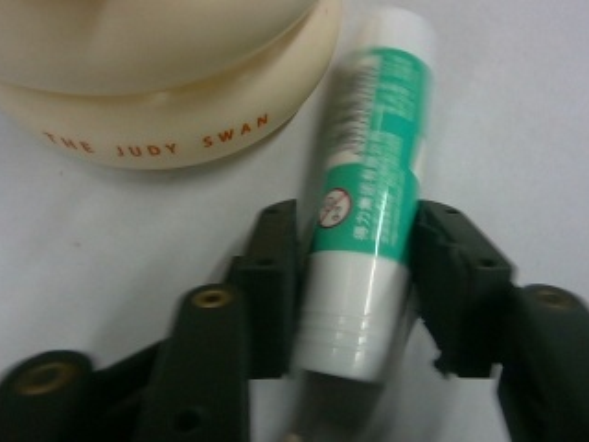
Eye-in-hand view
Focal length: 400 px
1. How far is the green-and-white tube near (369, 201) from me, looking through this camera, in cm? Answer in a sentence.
The green-and-white tube near (369, 201) has a depth from the camera of 9.3 cm.
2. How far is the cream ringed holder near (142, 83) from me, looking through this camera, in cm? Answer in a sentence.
The cream ringed holder near (142, 83) has a depth from the camera of 7.4 cm.
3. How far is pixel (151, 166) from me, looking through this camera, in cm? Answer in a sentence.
Pixel (151, 166) has a depth from the camera of 10.3 cm.
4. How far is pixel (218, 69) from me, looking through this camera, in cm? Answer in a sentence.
Pixel (218, 69) has a depth from the camera of 7.9 cm.
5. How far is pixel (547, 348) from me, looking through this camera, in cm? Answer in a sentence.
Pixel (547, 348) has a depth from the camera of 5.5 cm.
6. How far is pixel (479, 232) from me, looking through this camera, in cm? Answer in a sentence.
Pixel (479, 232) has a depth from the camera of 7.7 cm.
